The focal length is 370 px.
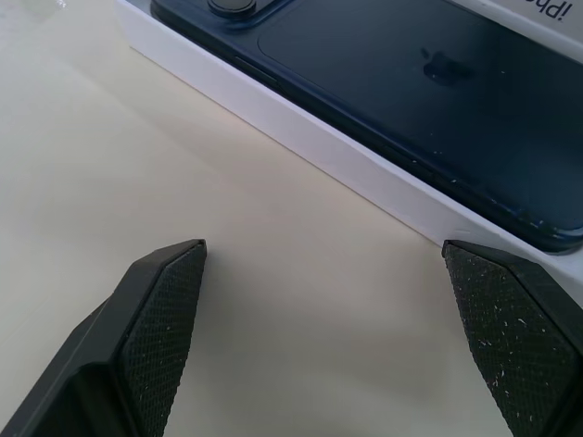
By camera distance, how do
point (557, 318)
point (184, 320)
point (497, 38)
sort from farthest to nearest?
point (497, 38)
point (184, 320)
point (557, 318)

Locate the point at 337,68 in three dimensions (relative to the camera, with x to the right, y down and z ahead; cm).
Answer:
(1.3, -4.2, 10.1)

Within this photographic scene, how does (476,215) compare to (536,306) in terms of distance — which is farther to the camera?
(476,215)

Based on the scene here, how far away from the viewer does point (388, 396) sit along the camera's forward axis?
8.7 cm

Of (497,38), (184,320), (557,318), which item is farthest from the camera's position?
(497,38)

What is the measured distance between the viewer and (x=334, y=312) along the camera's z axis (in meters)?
0.097

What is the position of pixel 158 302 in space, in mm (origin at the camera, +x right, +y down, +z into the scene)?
(-25, 16, 68)

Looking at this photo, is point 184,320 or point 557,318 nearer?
point 557,318

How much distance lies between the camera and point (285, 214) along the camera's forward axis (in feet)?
0.360

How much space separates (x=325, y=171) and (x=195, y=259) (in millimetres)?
49

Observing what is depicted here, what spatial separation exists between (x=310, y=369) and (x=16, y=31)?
165 millimetres

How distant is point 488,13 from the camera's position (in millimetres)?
119

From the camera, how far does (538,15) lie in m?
0.114

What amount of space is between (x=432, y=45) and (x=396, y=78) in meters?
0.021

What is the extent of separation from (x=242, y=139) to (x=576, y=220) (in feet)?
0.310

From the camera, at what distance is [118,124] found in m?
0.122

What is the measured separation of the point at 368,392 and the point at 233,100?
9.3cm

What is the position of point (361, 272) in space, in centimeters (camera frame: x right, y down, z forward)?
(2.0, 1.5, 10.3)

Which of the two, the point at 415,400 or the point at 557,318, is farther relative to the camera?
the point at 415,400

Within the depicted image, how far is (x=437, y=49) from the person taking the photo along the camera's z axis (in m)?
0.109

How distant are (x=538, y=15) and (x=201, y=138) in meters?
0.114

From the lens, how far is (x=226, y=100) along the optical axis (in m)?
0.120

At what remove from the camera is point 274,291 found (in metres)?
0.099
